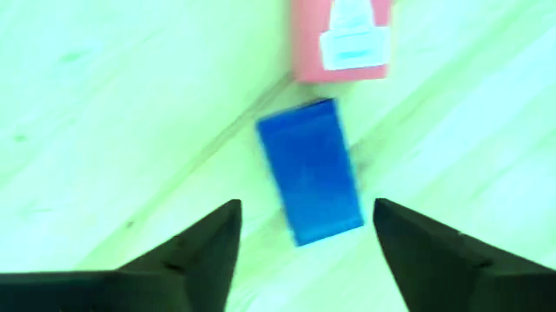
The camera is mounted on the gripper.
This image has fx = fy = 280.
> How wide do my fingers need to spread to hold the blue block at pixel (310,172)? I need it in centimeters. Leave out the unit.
3.3
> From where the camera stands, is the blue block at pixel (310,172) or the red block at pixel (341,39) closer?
red block
